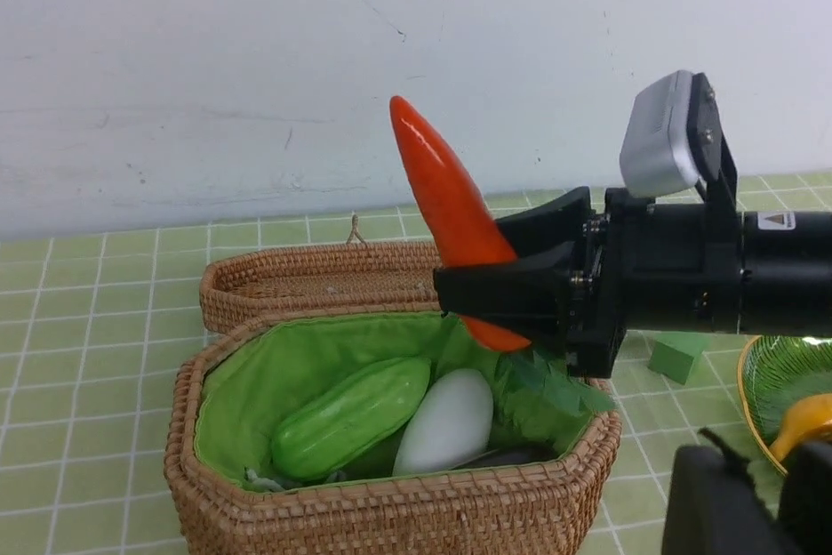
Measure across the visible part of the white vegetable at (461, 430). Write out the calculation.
Physical span ~ 5.3 cm
Edge pixels: (414, 416), (488, 438)
Apparent span = sqrt((488 - 414)**2 + (438 - 416)**2) = 77 px
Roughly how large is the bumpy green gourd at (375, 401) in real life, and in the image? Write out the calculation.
Physical span ~ 12.5 cm
Edge pixels: (275, 468), (430, 365)
Apparent span = sqrt((430 - 275)**2 + (468 - 365)**2) = 186 px
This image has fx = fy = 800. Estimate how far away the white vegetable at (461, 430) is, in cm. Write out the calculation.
Distance from the camera = focal length * physical span / apparent span = 800 * 5.3 / 77 = 55.1 cm
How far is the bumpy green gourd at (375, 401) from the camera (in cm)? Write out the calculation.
Distance from the camera = focal length * physical span / apparent span = 800 * 12.5 / 186 = 53.8 cm
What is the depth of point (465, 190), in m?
0.381
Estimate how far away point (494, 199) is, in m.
0.874
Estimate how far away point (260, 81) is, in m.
0.727
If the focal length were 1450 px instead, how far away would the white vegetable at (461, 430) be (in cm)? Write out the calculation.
Distance from the camera = focal length * physical span / apparent span = 1450 * 5.3 / 77 = 99.8 cm
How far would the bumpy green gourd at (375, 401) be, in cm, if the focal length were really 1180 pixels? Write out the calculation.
Distance from the camera = focal length * physical span / apparent span = 1180 * 12.5 / 186 = 79.3 cm
